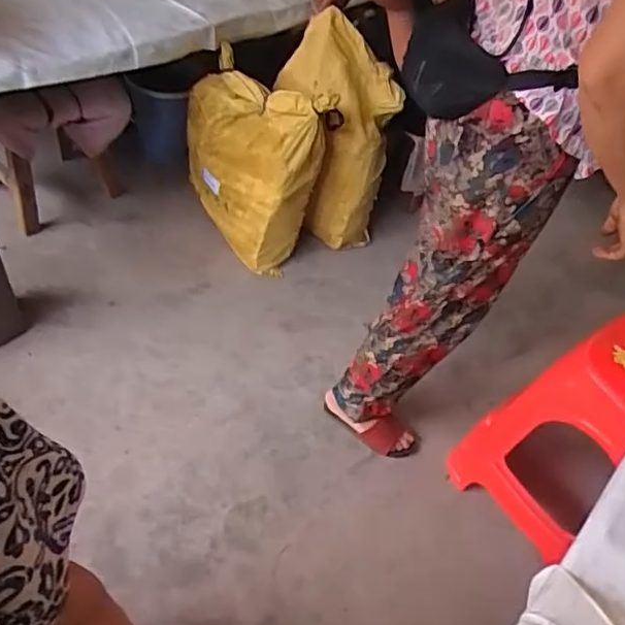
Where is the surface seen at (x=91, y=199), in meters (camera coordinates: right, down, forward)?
(-0.680, -0.347, 1.808)

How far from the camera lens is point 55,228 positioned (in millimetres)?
1663

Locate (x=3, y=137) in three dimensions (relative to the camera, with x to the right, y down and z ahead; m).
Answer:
(-0.760, -0.430, 1.449)

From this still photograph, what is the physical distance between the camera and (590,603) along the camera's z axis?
0.617m

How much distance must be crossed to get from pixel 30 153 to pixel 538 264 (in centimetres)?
151.8

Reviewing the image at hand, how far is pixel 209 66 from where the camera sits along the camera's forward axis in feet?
5.345

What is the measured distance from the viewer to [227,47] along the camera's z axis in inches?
61.84

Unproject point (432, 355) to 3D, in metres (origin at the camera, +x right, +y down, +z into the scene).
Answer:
(0.241, 0.086, 1.174)

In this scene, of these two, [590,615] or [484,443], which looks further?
[484,443]

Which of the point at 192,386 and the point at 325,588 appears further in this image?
the point at 192,386

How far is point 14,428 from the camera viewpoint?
12.03 inches

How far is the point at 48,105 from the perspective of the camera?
4.743 ft

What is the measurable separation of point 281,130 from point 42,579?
4.272 feet

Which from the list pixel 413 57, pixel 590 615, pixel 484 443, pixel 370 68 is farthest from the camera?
pixel 370 68

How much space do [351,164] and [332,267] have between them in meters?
0.323

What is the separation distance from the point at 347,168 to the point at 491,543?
101.8cm

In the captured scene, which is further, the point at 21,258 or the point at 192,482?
the point at 21,258

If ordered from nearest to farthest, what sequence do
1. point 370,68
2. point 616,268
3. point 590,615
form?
point 590,615, point 370,68, point 616,268

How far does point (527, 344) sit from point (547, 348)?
2.53 inches

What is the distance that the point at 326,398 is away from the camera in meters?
1.425

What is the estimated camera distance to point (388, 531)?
125.4 cm

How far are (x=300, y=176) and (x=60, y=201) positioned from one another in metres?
0.826

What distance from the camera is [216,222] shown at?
174.1 centimetres
